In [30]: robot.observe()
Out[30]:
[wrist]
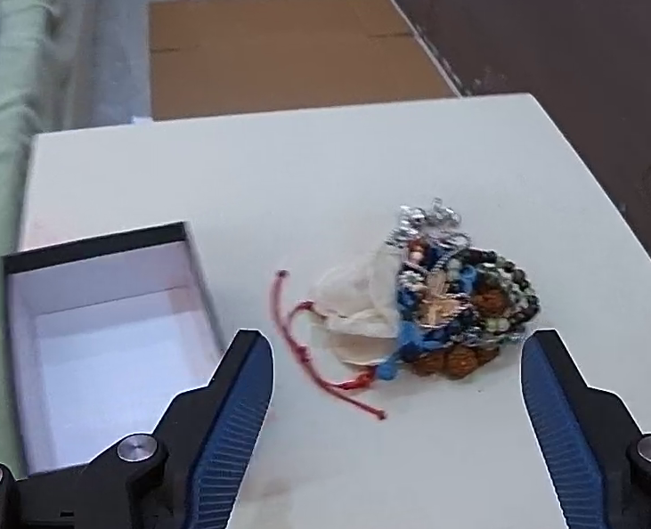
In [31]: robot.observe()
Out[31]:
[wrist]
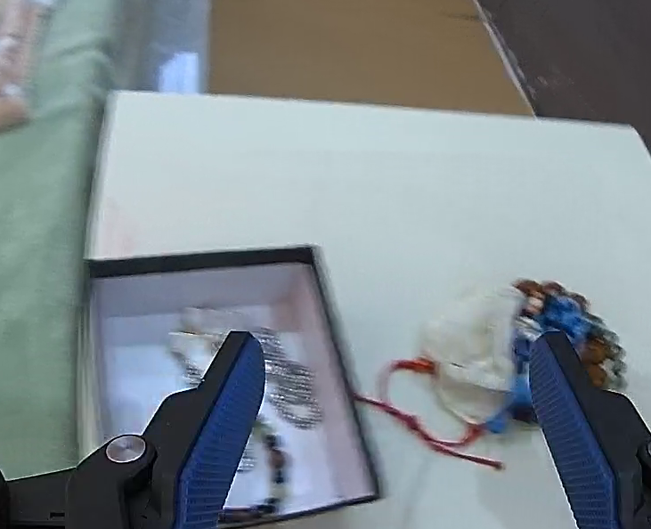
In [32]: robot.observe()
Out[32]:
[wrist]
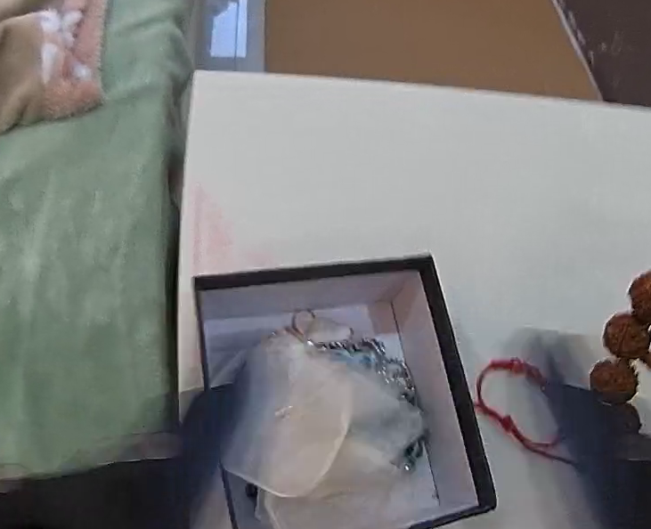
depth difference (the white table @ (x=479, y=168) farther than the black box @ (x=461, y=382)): 0.110 m.
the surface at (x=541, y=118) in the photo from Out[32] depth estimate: 0.361 m.
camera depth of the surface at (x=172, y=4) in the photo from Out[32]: 0.371 m.
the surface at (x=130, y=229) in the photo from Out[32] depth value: 0.290 m.
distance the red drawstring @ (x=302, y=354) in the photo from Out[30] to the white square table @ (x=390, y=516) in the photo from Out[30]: 0.102 m.
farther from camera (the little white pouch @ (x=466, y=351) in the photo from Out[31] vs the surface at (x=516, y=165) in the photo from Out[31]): The surface at (x=516, y=165) in the photo from Out[31].
